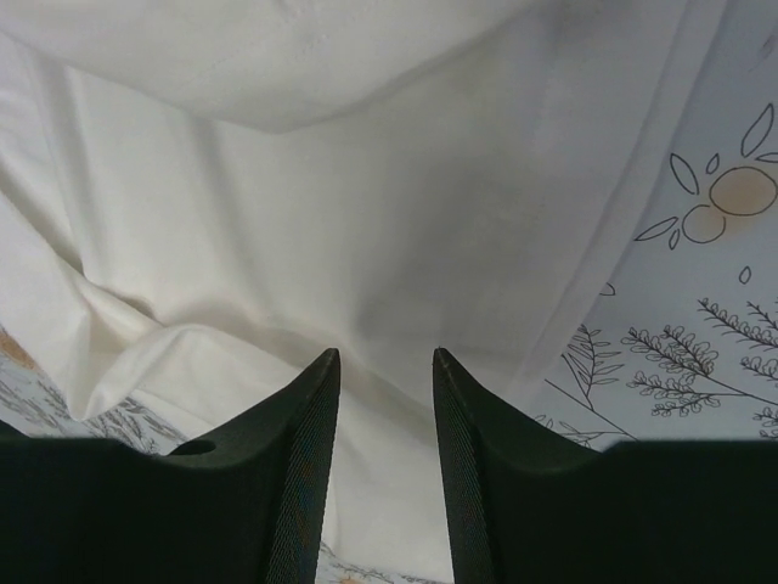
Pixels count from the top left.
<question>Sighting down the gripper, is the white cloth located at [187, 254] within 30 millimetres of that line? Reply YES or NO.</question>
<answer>NO</answer>
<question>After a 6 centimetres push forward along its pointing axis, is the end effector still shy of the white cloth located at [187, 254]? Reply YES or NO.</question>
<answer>NO</answer>
